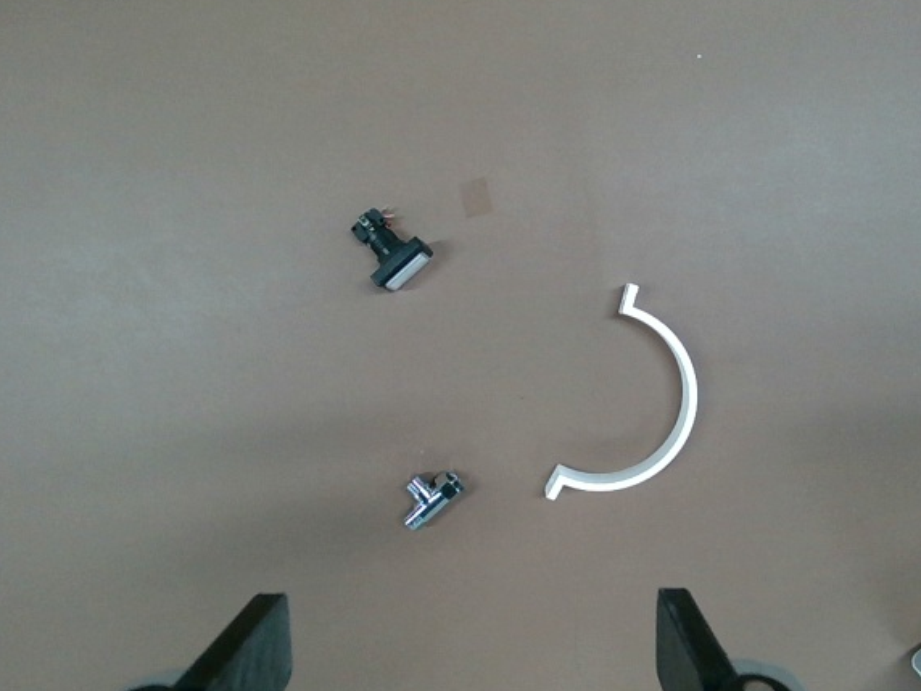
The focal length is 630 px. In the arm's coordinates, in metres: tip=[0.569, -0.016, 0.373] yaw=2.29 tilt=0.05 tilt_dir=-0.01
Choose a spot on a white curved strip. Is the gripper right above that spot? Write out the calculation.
White curved strip: at (586, 482)
Where the gripper would land: (519, 385)
Error right in the image ≈ 0.057 m
Error up in the image ≈ -0.083 m
Image right, in the arm's axes = (cos(yaw), sin(yaw)) = (cos(2.29), sin(2.29)) = (-0.659, 0.752)
Image up, in the arm's axes = (-sin(yaw), cos(yaw)) = (-0.752, -0.659)
Move = error right * image right + error up * image up = 0.057 * (-0.659, 0.752) + (-0.083) * (-0.752, -0.659) = (0.025, 0.098) m
Goal = tip + move = (0.569, -0.016) + (0.025, 0.098) = (0.594, 0.082) m
Length of the move = sqrt(0.025^2 + 0.098^2) = 0.101 m
Lined up (within 0.02 m)? 0.101 >= 0.02, so no
